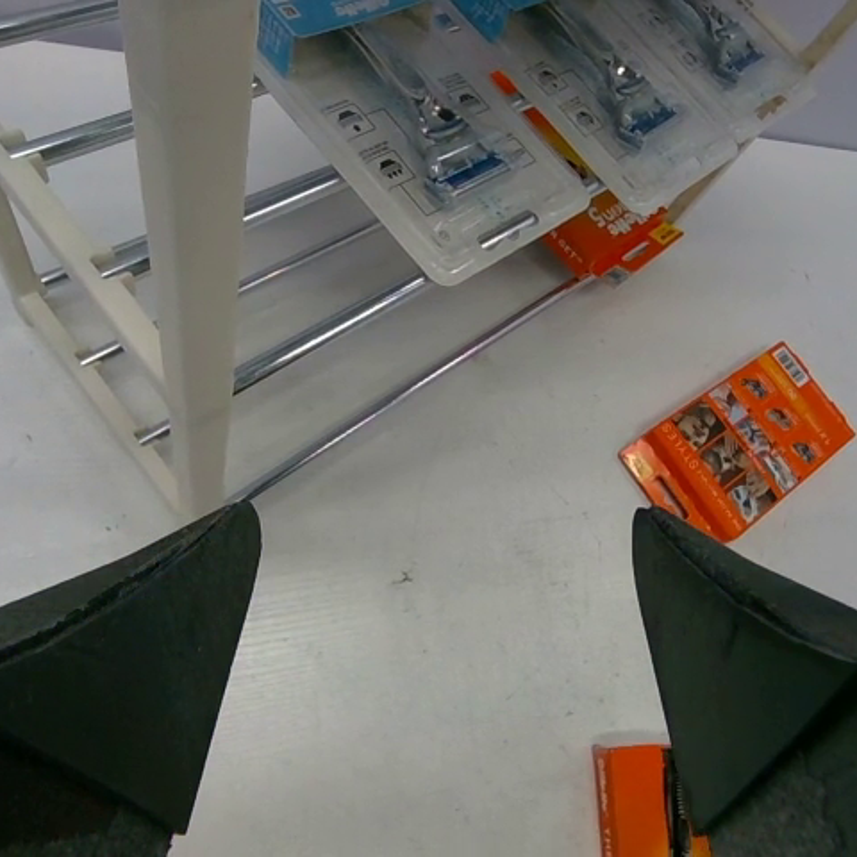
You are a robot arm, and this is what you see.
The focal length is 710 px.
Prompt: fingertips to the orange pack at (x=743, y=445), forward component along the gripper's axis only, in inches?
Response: 9.9 inches

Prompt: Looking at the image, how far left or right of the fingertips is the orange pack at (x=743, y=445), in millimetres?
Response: Right by 207 millimetres

